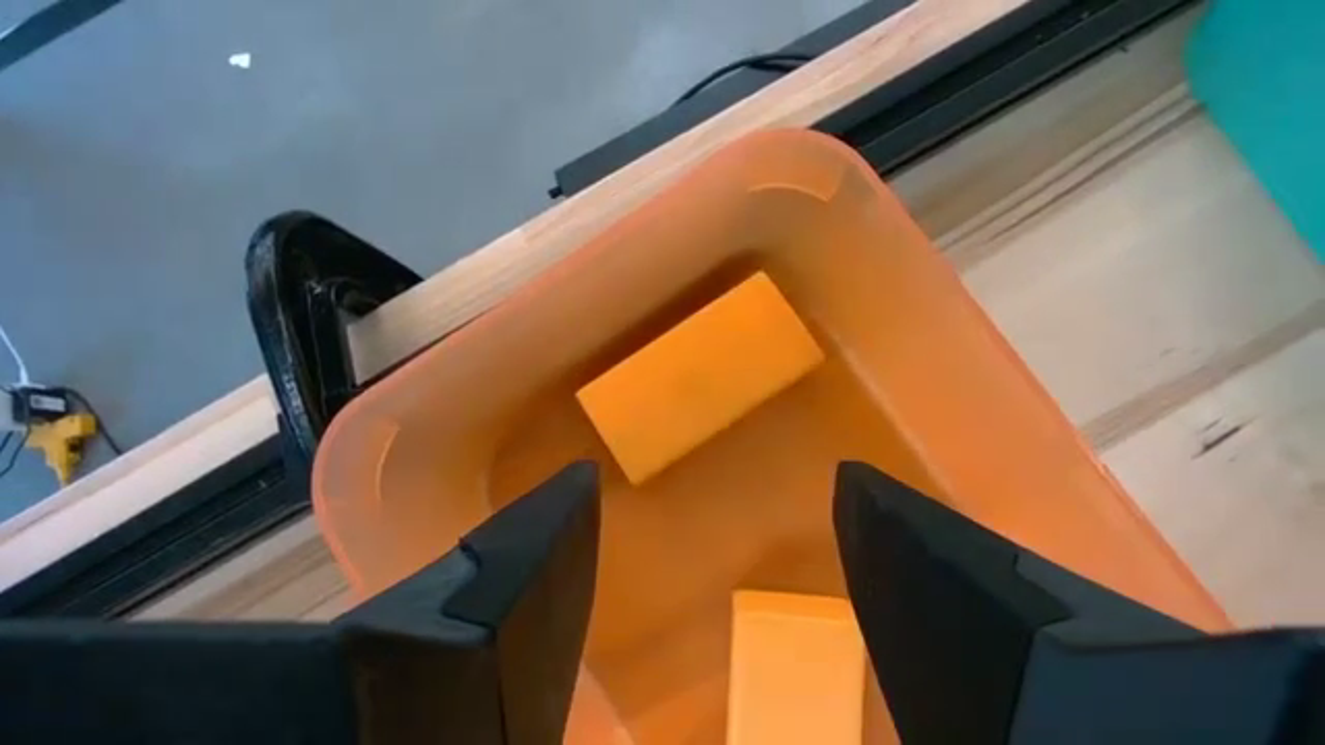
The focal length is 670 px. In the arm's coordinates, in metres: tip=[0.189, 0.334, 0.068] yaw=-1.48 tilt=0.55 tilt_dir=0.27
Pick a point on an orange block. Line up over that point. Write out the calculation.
Orange block: at (738, 350)
Spot straight below the gripper: (735, 502)
Offset right in the image ≈ 0.003 m
Offset up in the image ≈ 0.039 m
Image right, in the arm's axes = (cos(yaw), sin(yaw)) = (cos(-1.48), sin(-1.48)) = (0.091, -0.996)
Image up, in the arm's axes = (-sin(yaw), cos(yaw)) = (0.996, 0.091)
Move = offset right × image right + offset up × image up = 0.003 × (0.091, -0.996) + 0.039 × (0.996, 0.091) = (0.039, 0.001) m
New position = tip + move = (0.189, 0.334) + (0.039, 0.001) = (0.228, 0.335) m
Length of the move = √(0.039² + 0.001²) = 0.039 m
Lined up to begin with (within 0.02 m)? 0.039 ≥ 0.02, so no
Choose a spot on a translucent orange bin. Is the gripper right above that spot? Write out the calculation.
Translucent orange bin: at (922, 402)
Spot straight below the gripper: (735, 502)
Offset right in the image ≈ 0.049 m
Offset up in the image ≈ 0.025 m
Image right, in the arm's axes = (cos(yaw), sin(yaw)) = (cos(-1.48), sin(-1.48)) = (0.091, -0.996)
Image up, in the arm's axes = (-sin(yaw), cos(yaw)) = (0.996, 0.091)
Move = offset right × image right + offset up × image up = 0.049 × (0.091, -0.996) + 0.025 × (0.996, 0.091) = (0.029, -0.047) m
New position = tip + move = (0.189, 0.334) + (0.029, -0.047) = (0.218, 0.287) m
Length of the move = √(0.029² + (-0.047)²) = 0.055 m
Lined up (within 0.02 m)? 0.055 ≥ 0.02, so no
